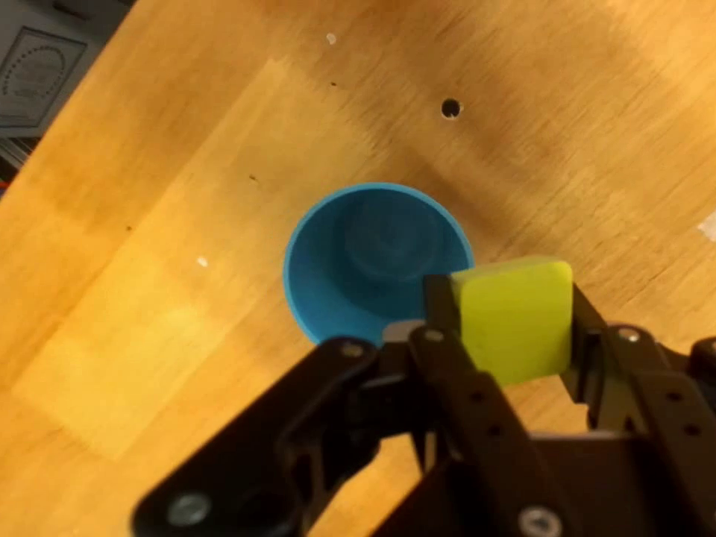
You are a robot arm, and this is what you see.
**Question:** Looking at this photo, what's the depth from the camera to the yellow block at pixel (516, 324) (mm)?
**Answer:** 141 mm

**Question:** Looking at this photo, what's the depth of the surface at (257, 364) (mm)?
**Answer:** 329 mm

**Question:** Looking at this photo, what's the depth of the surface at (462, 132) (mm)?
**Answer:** 273 mm

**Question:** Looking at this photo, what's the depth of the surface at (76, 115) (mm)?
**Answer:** 309 mm

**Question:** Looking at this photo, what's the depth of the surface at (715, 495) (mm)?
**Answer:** 68 mm

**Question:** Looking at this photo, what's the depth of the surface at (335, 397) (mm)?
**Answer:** 106 mm

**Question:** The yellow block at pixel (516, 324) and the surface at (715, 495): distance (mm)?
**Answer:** 75 mm

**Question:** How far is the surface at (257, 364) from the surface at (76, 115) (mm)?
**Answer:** 168 mm

